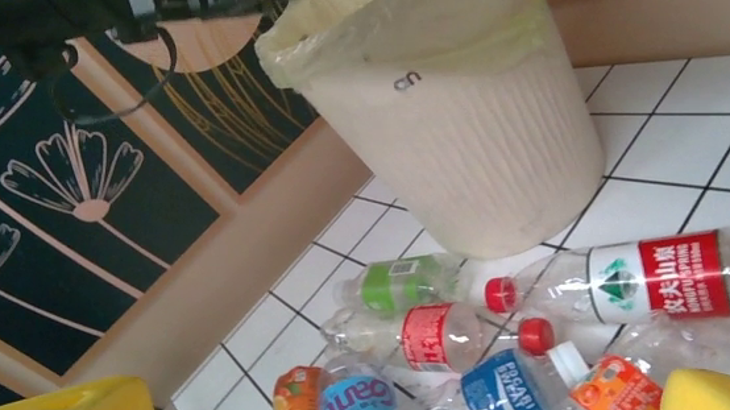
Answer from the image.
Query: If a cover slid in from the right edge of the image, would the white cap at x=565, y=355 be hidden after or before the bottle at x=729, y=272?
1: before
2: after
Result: 2: after
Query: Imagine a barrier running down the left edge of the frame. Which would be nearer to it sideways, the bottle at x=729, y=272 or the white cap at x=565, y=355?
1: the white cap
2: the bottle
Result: 1: the white cap
